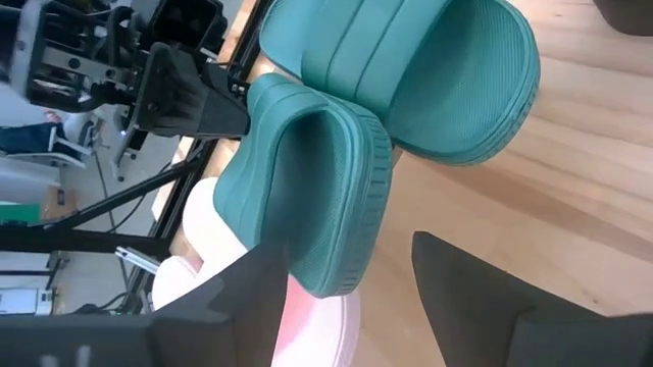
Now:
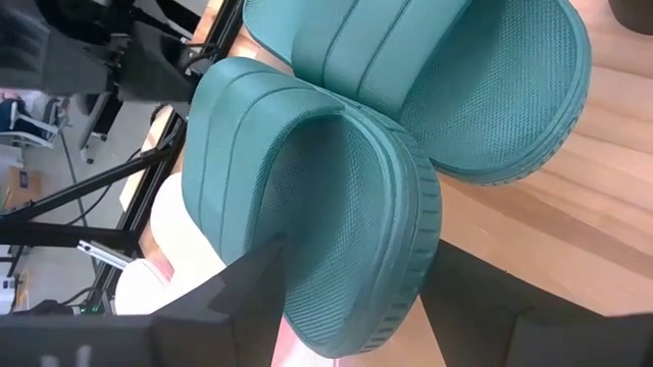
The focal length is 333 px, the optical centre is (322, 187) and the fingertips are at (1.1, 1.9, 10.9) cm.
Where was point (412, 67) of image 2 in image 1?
[398, 68]
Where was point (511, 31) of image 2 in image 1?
[478, 40]
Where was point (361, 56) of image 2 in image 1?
[358, 64]
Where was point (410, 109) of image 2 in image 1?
[401, 105]
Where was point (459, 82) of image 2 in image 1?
[442, 81]
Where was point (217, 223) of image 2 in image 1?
[239, 214]
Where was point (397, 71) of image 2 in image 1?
[385, 72]
